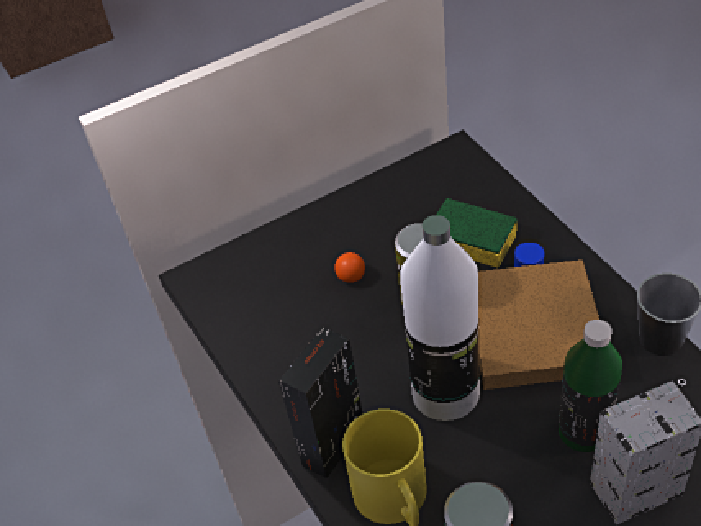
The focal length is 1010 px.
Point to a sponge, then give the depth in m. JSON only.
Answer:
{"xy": [480, 231], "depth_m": 1.441}

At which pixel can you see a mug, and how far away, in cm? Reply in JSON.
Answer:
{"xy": [385, 453], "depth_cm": 122.9}

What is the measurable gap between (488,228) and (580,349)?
1.198 ft

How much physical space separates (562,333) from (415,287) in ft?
0.967

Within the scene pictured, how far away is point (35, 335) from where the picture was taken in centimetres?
269.7

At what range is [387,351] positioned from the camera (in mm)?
1359

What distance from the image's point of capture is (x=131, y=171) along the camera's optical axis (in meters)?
1.440

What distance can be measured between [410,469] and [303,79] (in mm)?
640

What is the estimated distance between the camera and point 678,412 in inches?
41.77

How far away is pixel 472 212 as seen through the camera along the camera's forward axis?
4.821 ft

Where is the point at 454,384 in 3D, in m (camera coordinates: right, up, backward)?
(0.127, -0.147, -1.217)

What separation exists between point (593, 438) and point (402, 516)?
25.1cm

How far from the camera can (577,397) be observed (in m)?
1.143

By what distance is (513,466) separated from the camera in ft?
3.996

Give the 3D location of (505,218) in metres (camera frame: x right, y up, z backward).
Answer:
(0.225, 0.065, -1.454)

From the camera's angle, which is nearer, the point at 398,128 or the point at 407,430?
the point at 407,430

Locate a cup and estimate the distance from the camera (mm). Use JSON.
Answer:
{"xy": [670, 305], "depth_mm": 1315}

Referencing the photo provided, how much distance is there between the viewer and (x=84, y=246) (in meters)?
2.899
